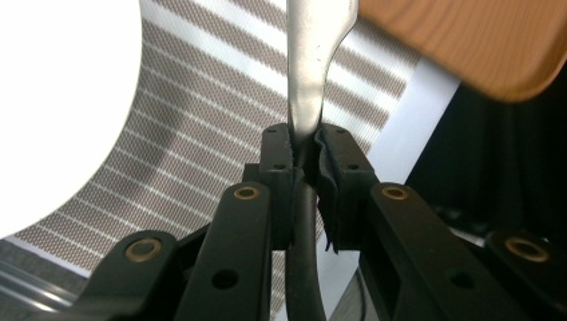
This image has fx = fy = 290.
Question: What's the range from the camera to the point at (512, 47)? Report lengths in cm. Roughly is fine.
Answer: 19cm.

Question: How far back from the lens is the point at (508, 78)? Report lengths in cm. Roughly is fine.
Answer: 19cm.

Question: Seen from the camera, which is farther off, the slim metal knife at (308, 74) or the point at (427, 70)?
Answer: The point at (427, 70).

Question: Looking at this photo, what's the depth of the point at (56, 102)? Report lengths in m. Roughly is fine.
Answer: 0.15m.

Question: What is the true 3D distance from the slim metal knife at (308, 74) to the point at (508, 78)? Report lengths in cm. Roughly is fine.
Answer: 17cm.

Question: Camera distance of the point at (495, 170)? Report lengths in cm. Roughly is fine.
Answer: 19cm.

